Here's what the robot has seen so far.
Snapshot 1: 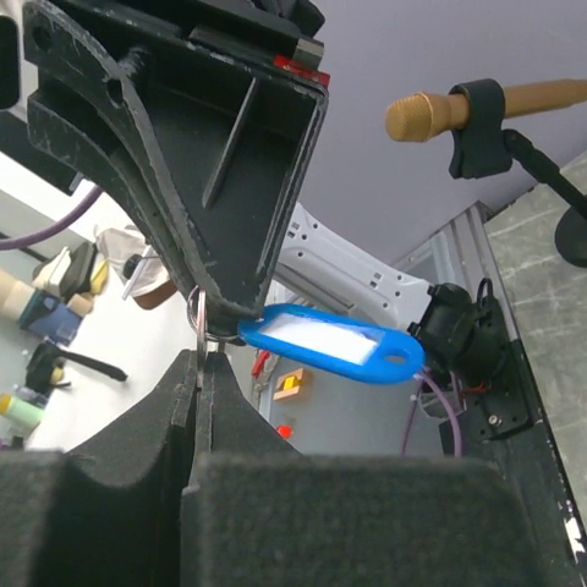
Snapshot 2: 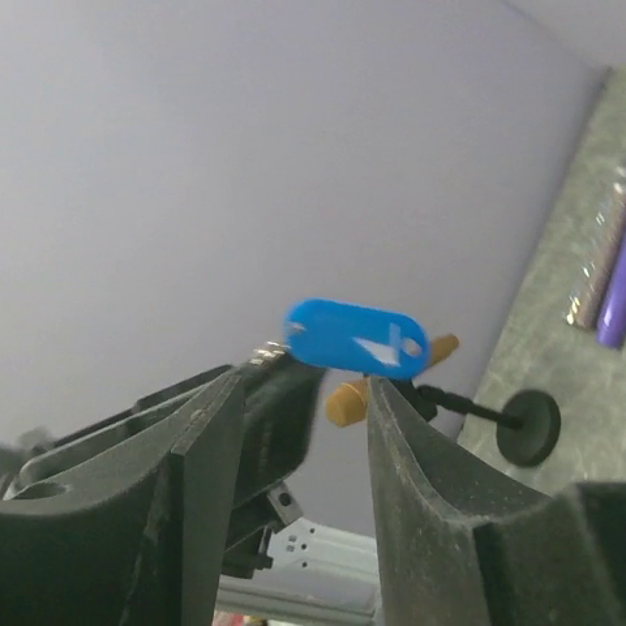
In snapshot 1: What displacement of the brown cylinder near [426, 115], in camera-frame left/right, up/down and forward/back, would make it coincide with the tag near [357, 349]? Left 164 mm, then down 185 mm, then back 388 mm.
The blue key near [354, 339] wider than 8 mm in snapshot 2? Yes.
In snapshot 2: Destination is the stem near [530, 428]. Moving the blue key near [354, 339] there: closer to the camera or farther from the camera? Farther.
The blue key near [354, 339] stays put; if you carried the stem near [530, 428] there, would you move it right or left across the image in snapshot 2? Left.
